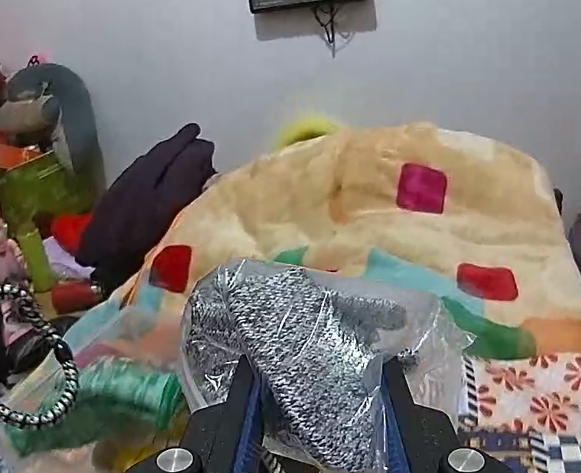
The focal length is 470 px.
In this photo, of the spot at x=563, y=166 and the spot at x=382, y=349, the more distant one is the spot at x=563, y=166.
The depth at the spot at x=330, y=49 is 1.5 m.
The picture puts the spot at x=269, y=74 at a depth of 1.6 m.
From where the picture was taken, the spot at x=94, y=403 is about 0.2 m away.
